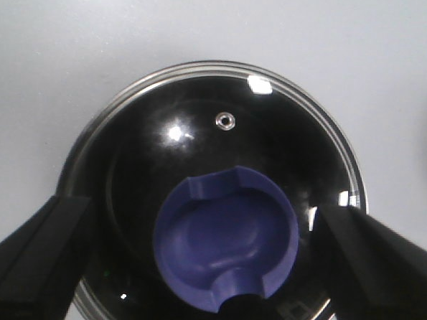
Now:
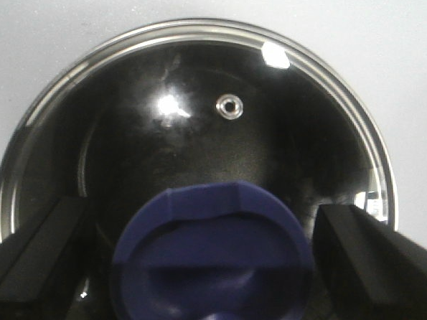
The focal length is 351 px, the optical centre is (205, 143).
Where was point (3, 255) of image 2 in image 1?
on the gripper
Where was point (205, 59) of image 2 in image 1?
[203, 92]
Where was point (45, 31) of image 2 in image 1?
[71, 84]
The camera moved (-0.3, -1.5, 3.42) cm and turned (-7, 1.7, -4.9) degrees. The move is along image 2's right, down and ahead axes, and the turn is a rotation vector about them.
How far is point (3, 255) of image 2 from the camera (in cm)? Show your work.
Match in image 1: it moves with the camera, so can't triangulate
Estimated depth ≈ 8.1 cm
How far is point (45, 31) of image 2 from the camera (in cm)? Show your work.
Match in image 1: (71, 84)
Lens distortion: small
Without the rotation = (71, 84) rotated by (7, -1.7, 4.9) degrees = (62, 25)
Disparity in x = 62 - 45 = 17 px
Pixels from centre = 62 - 205 = -143 px
Depth = (focal length × move right - pixels from centre × move ahead) / disparity = (351 × (-0.3) - (-143) × 3.42) / 17 = (-105.3 - (-489.06)) / 17 = 383.76 / 17 = 22.6 cm
